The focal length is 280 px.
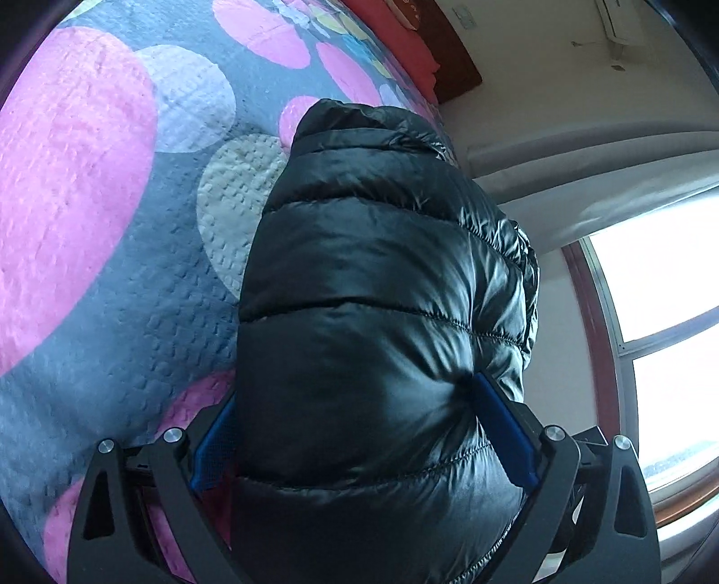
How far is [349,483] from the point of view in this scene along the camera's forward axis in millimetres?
61

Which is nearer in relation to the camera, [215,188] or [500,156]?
[215,188]

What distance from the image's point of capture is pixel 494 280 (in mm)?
108

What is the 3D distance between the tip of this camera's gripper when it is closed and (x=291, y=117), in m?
0.173

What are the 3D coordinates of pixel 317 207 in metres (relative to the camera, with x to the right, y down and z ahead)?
(-0.015, -0.031, 0.086)

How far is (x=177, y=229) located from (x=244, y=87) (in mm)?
112

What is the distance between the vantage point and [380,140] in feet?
0.329

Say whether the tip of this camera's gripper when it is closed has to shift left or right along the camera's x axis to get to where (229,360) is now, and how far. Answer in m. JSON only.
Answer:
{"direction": "left", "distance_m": 0.052}

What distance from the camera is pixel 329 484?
6.1 cm

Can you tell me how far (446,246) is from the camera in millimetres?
93

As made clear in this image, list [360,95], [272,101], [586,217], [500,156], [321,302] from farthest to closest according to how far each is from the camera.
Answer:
[500,156]
[586,217]
[360,95]
[272,101]
[321,302]

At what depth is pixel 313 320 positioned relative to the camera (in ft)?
0.242

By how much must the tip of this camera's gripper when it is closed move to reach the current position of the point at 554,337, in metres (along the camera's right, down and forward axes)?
(0.575, 0.074, 0.544)

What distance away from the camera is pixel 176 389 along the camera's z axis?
74 mm

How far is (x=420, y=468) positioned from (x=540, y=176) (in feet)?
3.234

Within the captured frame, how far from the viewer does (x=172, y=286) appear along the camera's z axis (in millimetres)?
82

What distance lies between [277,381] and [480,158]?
3.752 ft

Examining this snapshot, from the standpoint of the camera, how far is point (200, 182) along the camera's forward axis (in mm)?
97

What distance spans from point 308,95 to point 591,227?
0.852 meters

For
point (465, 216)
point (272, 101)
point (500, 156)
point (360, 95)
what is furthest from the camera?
point (500, 156)

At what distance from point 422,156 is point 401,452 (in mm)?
111

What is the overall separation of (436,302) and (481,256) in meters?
0.036

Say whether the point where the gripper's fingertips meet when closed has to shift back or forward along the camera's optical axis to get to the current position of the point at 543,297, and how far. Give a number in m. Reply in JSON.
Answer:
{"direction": "forward", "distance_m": 0.608}

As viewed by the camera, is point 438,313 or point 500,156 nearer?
point 438,313

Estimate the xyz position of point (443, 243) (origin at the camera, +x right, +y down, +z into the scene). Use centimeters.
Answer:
(2.8, -2.1, 9.3)

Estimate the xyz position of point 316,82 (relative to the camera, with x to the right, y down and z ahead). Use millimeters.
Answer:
(-44, -207, 196)

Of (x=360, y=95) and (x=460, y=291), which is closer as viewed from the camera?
(x=460, y=291)
